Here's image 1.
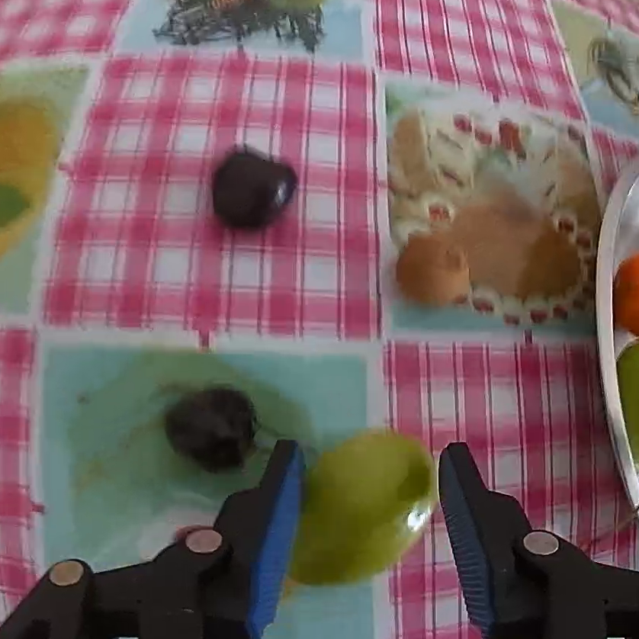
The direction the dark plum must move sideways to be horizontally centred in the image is right.
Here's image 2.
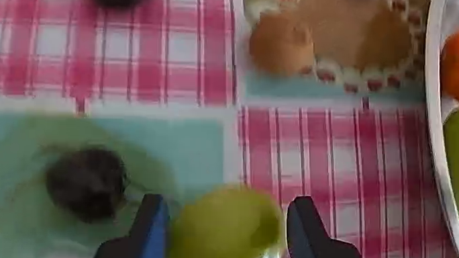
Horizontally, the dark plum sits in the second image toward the left.
